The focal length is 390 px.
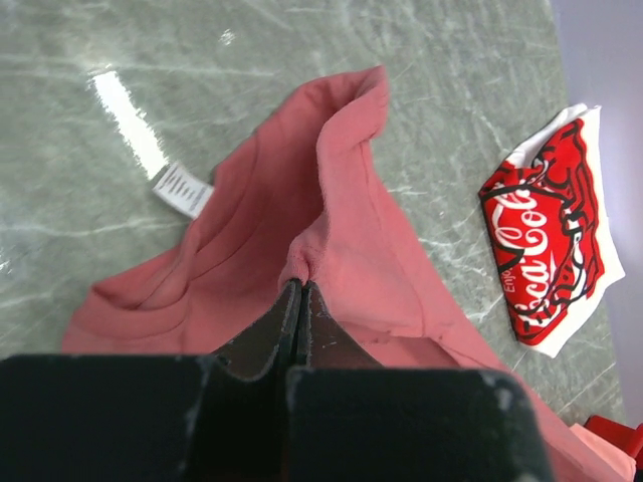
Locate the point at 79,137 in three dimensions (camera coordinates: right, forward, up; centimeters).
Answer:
(-15.0, 24.4, 6.7)

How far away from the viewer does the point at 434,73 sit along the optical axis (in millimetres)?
389

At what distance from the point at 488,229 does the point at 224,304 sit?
316 mm

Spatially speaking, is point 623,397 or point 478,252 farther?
point 623,397

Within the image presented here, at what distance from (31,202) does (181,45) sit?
0.14 metres

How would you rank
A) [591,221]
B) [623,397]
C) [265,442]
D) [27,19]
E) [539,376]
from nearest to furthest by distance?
1. [265,442]
2. [27,19]
3. [591,221]
4. [539,376]
5. [623,397]

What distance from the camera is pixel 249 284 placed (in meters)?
0.30

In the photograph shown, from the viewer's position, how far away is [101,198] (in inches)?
10.00

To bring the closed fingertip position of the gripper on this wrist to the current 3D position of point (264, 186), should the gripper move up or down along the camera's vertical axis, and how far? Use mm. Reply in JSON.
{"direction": "up", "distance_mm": 61}

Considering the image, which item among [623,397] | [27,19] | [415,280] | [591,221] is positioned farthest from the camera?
[623,397]

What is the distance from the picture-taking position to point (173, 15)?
0.863 feet

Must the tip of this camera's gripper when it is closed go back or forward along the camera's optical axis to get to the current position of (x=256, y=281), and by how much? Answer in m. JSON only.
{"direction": "forward", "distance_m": 0.149}

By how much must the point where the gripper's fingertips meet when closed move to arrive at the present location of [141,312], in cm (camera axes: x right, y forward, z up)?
(-10.9, 10.3, -2.7)

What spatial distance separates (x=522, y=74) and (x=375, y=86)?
0.28 metres

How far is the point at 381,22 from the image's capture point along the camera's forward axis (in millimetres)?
350

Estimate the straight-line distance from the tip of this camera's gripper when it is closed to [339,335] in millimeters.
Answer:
59

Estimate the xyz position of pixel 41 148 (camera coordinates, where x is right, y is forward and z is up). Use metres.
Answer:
(-0.168, 0.235, 0.058)

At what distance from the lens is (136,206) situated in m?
0.27

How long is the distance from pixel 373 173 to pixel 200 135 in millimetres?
133

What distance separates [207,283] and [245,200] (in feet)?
0.22

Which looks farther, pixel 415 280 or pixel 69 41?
pixel 415 280

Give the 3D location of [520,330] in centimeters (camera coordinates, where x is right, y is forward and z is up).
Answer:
(25.3, 49.1, -11.0)

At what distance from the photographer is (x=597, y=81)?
48.4cm

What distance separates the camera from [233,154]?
292 millimetres

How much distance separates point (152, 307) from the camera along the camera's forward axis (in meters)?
0.26

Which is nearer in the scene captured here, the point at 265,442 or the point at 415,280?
the point at 265,442

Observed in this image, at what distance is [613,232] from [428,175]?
0.36 m
